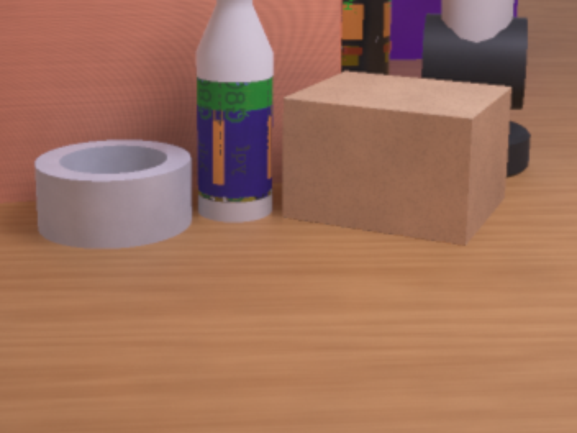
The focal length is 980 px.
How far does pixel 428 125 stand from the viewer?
0.669 metres

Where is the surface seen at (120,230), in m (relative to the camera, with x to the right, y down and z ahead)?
(-0.113, 0.008, 0.678)

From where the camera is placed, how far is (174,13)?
0.759m

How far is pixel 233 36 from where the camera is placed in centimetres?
69.3

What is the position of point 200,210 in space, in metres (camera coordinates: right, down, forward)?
(-0.065, -0.005, 0.746)

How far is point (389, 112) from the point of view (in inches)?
26.70

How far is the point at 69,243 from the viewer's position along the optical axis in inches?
26.97

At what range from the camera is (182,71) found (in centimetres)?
77.5

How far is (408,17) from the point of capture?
138.7 centimetres

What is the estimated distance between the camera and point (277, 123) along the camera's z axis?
0.809 m

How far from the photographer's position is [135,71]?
0.766 m

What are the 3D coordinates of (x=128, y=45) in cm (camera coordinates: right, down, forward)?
(-12.3, -13.3, 75.8)
